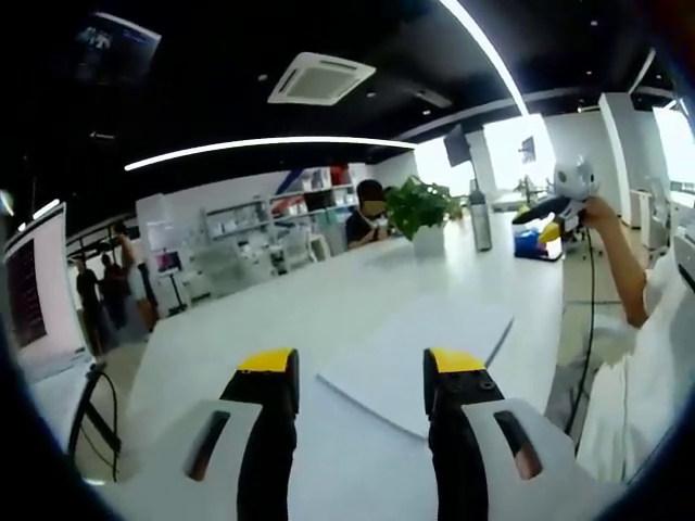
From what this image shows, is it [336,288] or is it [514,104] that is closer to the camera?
[336,288]

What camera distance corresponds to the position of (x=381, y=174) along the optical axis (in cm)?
682.3

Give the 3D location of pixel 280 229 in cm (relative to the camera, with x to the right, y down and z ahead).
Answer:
(-184.0, -61.0, 525.1)

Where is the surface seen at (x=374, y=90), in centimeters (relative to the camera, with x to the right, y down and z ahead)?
(23.5, -239.0, 271.6)

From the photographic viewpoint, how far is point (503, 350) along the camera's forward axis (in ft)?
0.92

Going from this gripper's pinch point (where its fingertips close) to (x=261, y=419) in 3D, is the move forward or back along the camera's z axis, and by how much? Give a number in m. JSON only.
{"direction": "back", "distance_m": 0.069}

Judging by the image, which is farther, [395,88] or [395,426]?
[395,88]

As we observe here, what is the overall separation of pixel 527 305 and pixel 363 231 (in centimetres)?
154.2

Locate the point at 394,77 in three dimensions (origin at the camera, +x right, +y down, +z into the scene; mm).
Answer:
(564, -2724, 2723)

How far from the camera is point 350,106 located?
3.50 meters

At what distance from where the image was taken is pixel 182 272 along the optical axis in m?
2.35

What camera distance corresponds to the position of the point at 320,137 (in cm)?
416.1

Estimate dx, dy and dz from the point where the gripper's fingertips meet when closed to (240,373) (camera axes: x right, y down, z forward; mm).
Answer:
(-47, -1, -46)

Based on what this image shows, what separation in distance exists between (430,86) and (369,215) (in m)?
3.18

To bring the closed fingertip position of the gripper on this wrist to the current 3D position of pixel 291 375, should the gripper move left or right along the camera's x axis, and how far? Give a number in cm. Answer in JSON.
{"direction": "left", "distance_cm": 2.6}

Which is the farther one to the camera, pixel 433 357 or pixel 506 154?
pixel 506 154

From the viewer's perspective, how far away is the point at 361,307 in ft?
1.93

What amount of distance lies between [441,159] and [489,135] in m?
1.48

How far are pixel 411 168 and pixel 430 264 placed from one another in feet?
19.76

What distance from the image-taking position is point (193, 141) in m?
2.62

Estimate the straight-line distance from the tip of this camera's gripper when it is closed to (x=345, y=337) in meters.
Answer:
0.35

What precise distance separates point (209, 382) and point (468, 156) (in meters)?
2.38

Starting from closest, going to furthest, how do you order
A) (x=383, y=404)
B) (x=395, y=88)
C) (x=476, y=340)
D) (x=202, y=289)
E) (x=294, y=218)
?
(x=383, y=404) → (x=476, y=340) → (x=202, y=289) → (x=395, y=88) → (x=294, y=218)

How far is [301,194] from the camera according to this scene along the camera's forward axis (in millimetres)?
5615

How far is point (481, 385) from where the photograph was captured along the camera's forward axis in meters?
0.07

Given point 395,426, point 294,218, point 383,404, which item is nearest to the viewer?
point 395,426

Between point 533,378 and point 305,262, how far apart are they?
3.13 m
